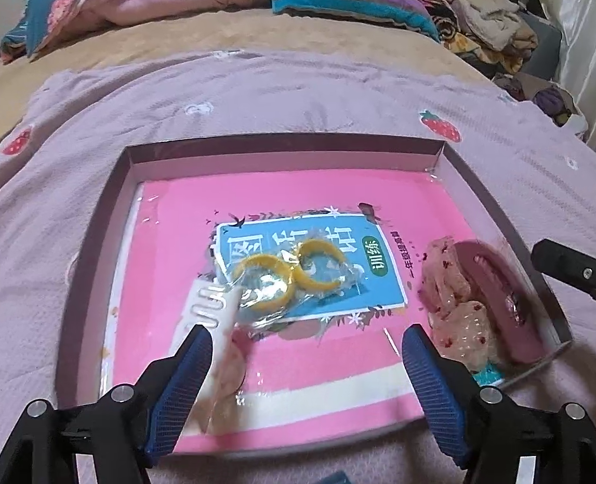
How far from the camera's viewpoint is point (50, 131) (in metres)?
0.302

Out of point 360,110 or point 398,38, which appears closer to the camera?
point 360,110

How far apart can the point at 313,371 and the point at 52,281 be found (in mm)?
193

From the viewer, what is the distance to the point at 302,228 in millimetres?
234

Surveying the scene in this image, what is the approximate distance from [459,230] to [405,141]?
9.9 centimetres

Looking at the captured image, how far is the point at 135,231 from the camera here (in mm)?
223

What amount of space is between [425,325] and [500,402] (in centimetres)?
13.3

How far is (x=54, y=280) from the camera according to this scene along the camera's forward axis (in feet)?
0.599

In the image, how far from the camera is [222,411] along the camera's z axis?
5.82 inches

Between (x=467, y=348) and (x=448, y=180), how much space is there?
187mm

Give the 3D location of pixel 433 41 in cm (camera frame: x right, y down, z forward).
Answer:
(46.1, -70.0, 87.8)

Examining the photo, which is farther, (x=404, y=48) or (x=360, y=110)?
(x=404, y=48)

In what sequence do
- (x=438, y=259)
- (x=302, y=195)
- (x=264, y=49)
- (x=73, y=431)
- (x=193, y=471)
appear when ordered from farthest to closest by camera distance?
(x=264, y=49) > (x=302, y=195) > (x=438, y=259) > (x=193, y=471) > (x=73, y=431)

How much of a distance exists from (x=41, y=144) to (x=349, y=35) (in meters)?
0.769

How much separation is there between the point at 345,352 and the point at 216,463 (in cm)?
9.6

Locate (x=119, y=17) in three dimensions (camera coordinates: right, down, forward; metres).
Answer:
(-0.611, -0.769, 0.761)

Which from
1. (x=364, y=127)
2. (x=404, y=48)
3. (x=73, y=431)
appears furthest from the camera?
(x=404, y=48)

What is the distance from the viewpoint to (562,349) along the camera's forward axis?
0.479 ft

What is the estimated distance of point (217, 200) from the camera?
25.1 cm

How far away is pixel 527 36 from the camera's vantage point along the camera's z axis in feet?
3.703

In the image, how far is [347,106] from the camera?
38.4 centimetres

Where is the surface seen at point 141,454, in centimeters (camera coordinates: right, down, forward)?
(-3.6, 4.8, 5.5)

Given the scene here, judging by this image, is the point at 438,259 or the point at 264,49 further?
the point at 264,49
